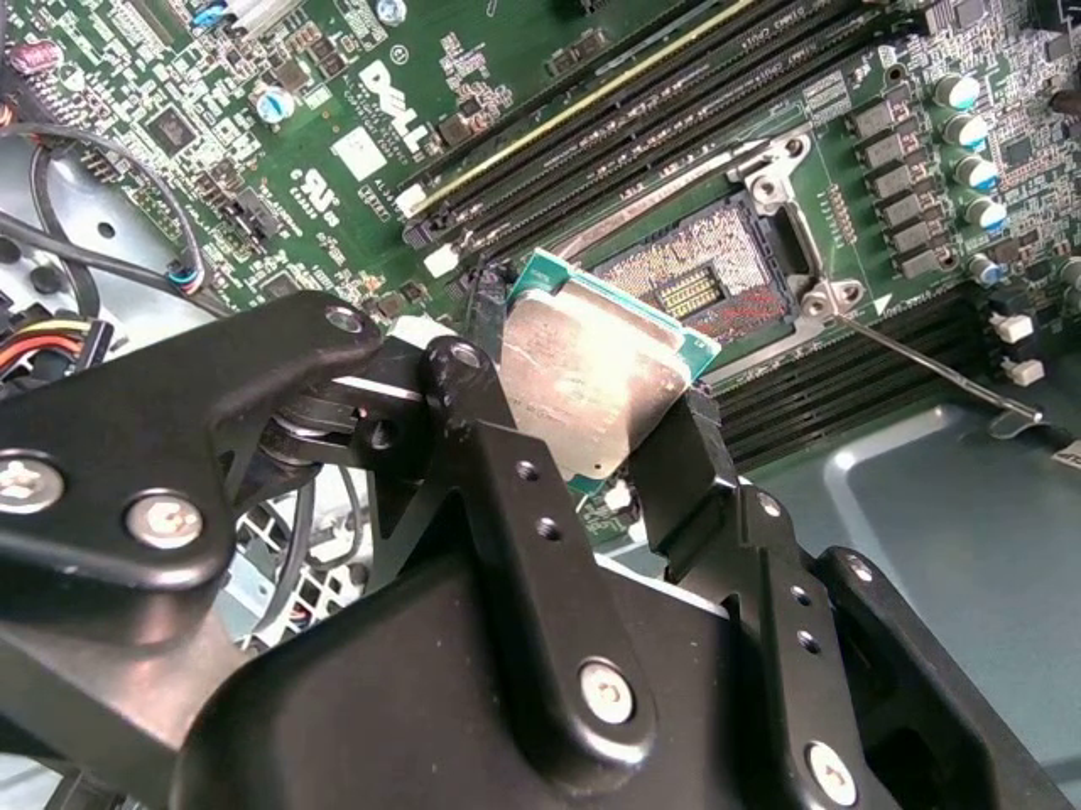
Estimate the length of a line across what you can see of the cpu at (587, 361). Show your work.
Actual span: about 4.3 cm
Endpoints: (512, 293), (656, 424)
Span in pixels = sqrt((656 - 512)^2 + (424 - 293)^2) = 195 px
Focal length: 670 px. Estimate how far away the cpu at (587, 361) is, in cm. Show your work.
Depth = focal length * actual span / span in pixels = 670 * 4.3 / 195 = 14.8 cm
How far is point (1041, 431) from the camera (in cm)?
22.7
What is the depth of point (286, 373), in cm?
9.0
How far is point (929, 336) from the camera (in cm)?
23.4
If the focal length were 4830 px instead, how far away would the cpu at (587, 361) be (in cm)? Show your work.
Depth = focal length * actual span / span in pixels = 4830 * 4.3 / 195 = 106.5 cm
